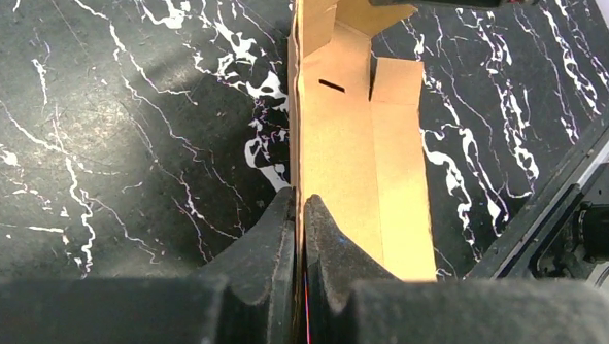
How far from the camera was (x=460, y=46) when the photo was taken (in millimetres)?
440

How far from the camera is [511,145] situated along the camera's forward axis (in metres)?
0.464

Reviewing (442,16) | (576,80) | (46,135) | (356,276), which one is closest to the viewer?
(356,276)

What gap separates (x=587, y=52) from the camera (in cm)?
55.6

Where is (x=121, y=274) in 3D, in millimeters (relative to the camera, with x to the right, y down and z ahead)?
(-112, 62, 275)

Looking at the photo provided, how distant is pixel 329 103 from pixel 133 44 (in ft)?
0.480

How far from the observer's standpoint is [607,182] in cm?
53.2

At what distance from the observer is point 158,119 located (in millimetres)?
293

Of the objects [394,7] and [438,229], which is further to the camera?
[438,229]

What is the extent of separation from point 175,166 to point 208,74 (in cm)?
6.9

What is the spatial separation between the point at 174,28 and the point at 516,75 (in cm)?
36.8

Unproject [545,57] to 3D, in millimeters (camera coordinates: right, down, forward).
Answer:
(282, -134, 510)

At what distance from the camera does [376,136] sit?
0.367m

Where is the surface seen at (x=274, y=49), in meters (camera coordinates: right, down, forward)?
(-0.023, -0.094, 0.338)

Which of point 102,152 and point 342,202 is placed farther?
point 342,202

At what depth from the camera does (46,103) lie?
262mm

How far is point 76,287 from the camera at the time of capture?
0.034 meters

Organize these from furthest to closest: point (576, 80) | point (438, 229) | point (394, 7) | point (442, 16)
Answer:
point (576, 80) → point (442, 16) → point (438, 229) → point (394, 7)

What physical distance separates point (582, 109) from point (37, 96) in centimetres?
57.1

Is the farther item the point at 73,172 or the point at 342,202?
the point at 342,202

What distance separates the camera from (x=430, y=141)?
0.408 m

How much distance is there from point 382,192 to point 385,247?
0.044 meters

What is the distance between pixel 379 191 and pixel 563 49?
34.7cm
